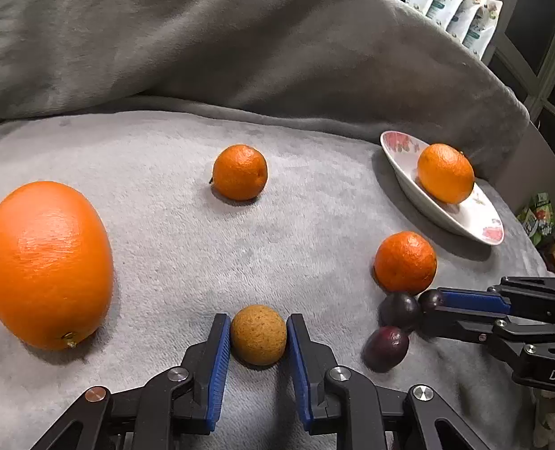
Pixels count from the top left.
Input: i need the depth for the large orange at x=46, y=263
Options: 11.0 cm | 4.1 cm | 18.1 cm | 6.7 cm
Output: 6.7 cm
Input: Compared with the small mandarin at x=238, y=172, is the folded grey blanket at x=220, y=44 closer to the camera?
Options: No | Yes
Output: No
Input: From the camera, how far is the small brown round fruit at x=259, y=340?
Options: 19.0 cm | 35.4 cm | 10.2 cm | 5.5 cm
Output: 10.2 cm
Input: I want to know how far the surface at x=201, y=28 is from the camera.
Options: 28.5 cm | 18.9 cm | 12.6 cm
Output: 18.9 cm
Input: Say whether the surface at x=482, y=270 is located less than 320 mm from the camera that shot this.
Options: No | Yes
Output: Yes
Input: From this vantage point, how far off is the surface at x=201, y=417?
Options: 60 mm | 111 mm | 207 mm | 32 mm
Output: 60 mm
